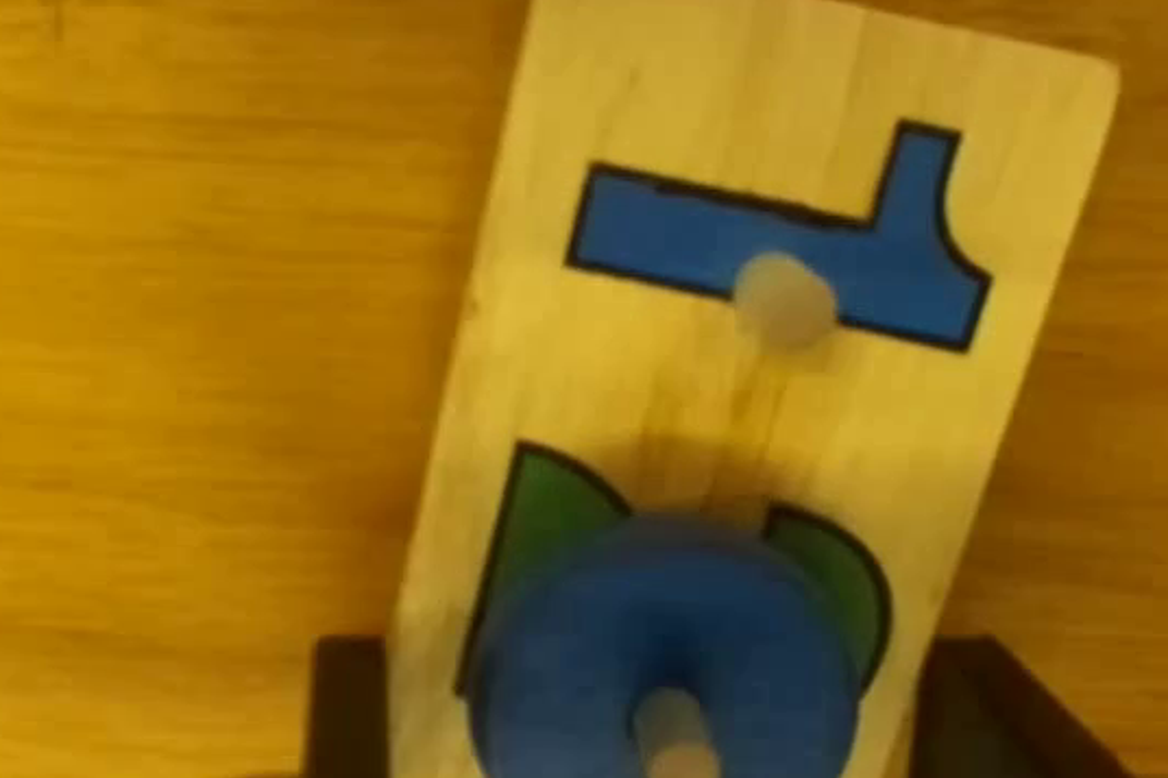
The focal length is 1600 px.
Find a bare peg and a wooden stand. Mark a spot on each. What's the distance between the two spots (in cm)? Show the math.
Bare peg: pixel (783, 304), depth ≈ 15.0 cm
Wooden stand: pixel (822, 44), depth ≈ 14.4 cm
Difference across the image ≈ 2.3 cm
Depth difference = 15.0 − 14.4 = 0.6 cm
Straight-line distance = √(difference across the image² + depth difference²) = √(2.3² + 0.6²) = 2.4 cm
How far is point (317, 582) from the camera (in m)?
0.172
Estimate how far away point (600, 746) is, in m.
0.152
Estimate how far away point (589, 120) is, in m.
0.147
